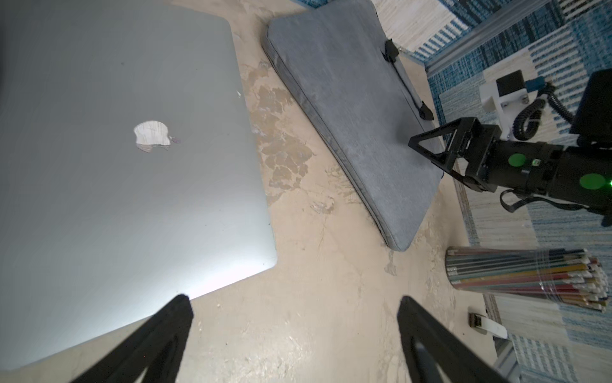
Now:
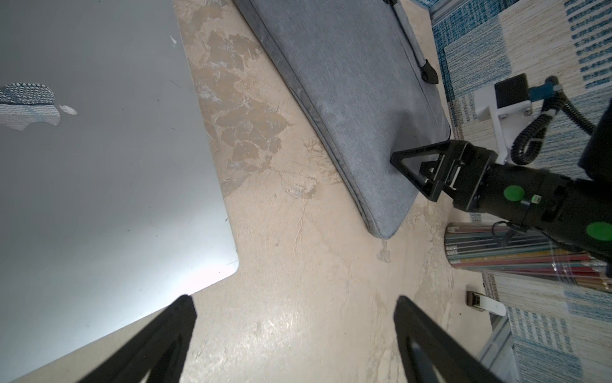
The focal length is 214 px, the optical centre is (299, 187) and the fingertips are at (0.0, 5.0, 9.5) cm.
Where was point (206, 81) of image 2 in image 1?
[256, 121]
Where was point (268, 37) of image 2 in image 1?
[299, 91]
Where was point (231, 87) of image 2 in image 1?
[273, 126]
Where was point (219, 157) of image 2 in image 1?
[263, 177]
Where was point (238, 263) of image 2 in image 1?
[276, 258]
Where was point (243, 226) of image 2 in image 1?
[278, 231]
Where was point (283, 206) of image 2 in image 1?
[309, 218]
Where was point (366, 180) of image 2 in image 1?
[384, 204]
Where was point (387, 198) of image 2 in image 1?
[401, 218]
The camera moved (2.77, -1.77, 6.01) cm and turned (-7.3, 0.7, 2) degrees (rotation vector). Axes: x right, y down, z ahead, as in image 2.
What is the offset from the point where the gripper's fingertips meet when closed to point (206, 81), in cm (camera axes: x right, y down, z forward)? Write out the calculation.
Same point in image 1: (256, 121)
Lens distortion: small
Without the rotation = (256, 121) rotated by (7.3, -0.7, -2) degrees = (248, 91)
Shift in x = 248 − 206 = 42 px
Pixels from centre = 248 − 299 = -51 px
Depth = (focal length × move right − pixels from centre × move ahead) ÷ shift = (214 × 2.77 − (-51) × 6.01) ÷ 42 = (592.78 − (-306.51)) ÷ 42 = 899.29 ÷ 42 = 21.4 cm
Right of the camera ≈ -9.3 cm
Down from the camera ≈ -9.9 cm
From the fingertips = (right, down, depth) − fingertips = (-9.3, -9.9, 21.4) − (0.0, 5.0, 9.5) = (-9.3, -14.9, 11.9) cm
Between the fingers? no
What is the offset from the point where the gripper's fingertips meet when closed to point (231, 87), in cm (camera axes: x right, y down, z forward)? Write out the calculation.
Same point in image 1: (273, 126)
Lens distortion: small
Without the rotation = (273, 126) rotated by (7.3, -0.7, -2) degrees = (266, 96)
Shift in x = 266 − 231 = 35 px
Pixels from centre = 266 − 299 = -33 px
Depth = (focal length × move right − pixels from centre × move ahead) ÷ shift = (214 × 2.77 − (-33) × 6.01) ÷ 35 = (592.78 − (-198.33)) ÷ 35 = 791.11 ÷ 35 = 22.6 cm
Right of the camera ≈ -7.2 cm
Down from the camera ≈ -9.8 cm
From the fingertips = (right, down, depth) − fingertips = (-7.2, -9.8, 22.6) − (0.0, 5.0, 9.5) = (-7.2, -14.8, 13.1) cm
Between the fingers? no
